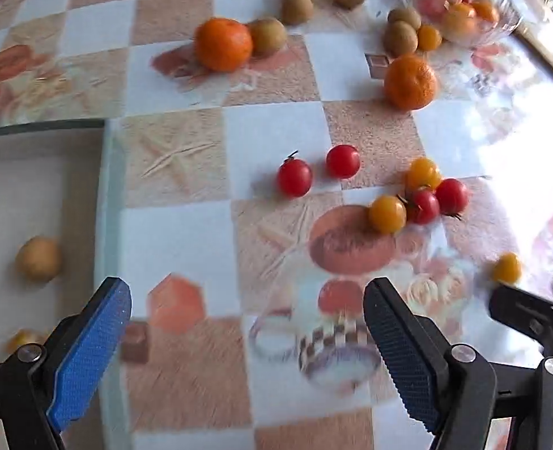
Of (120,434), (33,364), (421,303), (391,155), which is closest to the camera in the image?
(33,364)

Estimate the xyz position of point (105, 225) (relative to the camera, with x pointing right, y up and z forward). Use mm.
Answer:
(-80, -1, 150)

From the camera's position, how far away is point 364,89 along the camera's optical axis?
0.23 metres

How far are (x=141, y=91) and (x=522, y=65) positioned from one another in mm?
353

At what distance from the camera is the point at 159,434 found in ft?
0.51

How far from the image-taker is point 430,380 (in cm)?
7.0

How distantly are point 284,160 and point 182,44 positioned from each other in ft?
0.38

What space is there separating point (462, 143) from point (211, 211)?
18.2 cm

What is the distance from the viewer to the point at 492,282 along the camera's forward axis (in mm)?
199

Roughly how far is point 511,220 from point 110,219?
0.26 meters

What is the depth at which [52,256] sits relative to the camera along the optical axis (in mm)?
155

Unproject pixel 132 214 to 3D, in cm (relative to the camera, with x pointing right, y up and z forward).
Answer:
(-8.1, 0.5, 18.6)

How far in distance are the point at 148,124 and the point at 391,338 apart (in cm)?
18.3

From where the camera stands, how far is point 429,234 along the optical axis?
203 mm

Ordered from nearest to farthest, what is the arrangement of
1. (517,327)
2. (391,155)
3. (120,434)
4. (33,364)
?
(33,364) → (517,327) → (120,434) → (391,155)

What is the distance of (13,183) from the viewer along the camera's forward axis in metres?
0.18

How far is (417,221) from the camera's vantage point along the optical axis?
0.19 meters

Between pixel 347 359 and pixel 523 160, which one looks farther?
pixel 523 160

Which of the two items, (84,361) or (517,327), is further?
(517,327)

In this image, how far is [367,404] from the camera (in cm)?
17.3

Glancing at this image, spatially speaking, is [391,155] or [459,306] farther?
[391,155]

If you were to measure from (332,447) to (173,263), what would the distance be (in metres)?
0.14

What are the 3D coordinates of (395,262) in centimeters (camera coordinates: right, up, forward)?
(7.0, -2.3, 19.6)
